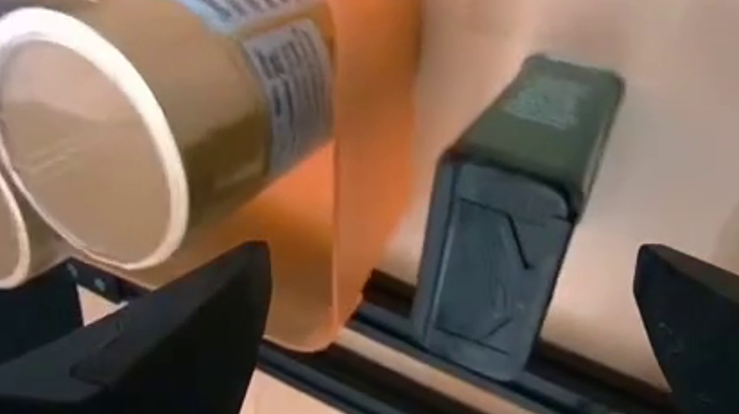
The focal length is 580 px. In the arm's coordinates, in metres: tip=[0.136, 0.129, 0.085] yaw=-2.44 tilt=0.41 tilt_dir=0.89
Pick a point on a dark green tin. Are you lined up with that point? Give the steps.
Dark green tin: at (517, 235)
Where the gripper would land: (485, 232)
Error right in the image ≈ 0.007 m
Error up in the image ≈ 0.001 m
Image right, in the arm's axes = (cos(yaw), sin(yaw)) = (cos(-2.44), sin(-2.44)) = (-0.764, -0.645)
Image up, in the arm's axes = (-sin(yaw), cos(yaw)) = (0.645, -0.764)
Move = error right × image right + error up × image up = 0.007 × (-0.764, -0.645) + 0.001 × (0.645, -0.764) = (-0.005, -0.005) m
Goal = tip + move = (0.136, 0.129) + (-0.005, -0.005) = (0.131, 0.124) m
Distance to move = √((-0.005)² + (-0.005)²) = 0.007 m
Lined up (within 0.02 m)? 0.007 < 0.02, so yes
